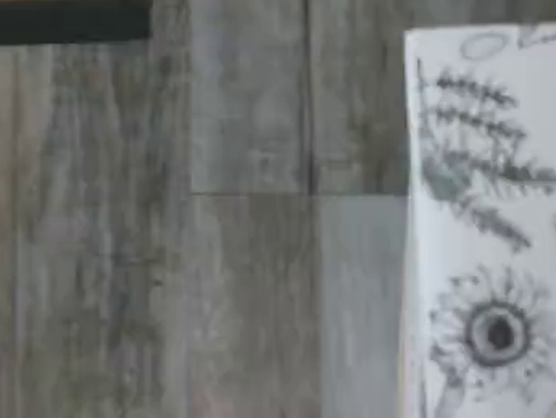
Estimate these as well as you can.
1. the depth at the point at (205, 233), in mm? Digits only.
397
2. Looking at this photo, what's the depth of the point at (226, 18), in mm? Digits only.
395
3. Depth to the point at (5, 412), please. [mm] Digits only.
414
